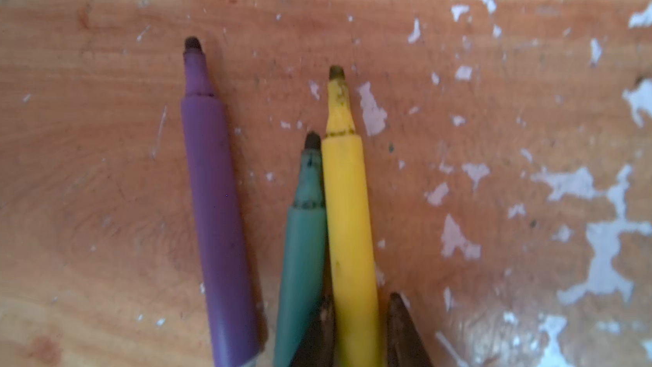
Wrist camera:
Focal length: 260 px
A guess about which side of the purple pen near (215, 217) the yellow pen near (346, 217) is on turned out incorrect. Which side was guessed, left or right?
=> left
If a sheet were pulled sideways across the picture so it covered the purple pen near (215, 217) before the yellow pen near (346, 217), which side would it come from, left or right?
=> left
